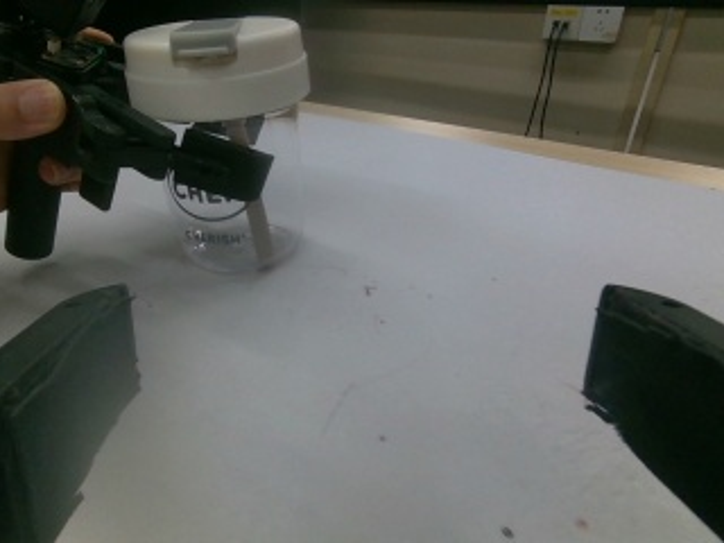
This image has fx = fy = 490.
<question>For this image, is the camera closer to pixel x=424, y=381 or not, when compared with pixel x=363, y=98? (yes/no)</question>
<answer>Yes</answer>
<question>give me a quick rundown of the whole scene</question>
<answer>A clear cup with a white lid and dark printed lettering stands on a pale tabletop, with a black gripper-like device held by a hand in front of it at the left. Two dark gripper fingers come in from the lower left and lower right edges. Behind the table is a beige wall with a white outlet and two black cables plugged in.</answer>
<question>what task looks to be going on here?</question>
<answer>Handling a lidded cup with a hand-held gripper</answer>
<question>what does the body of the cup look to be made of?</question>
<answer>Clear plastic or glass</answer>
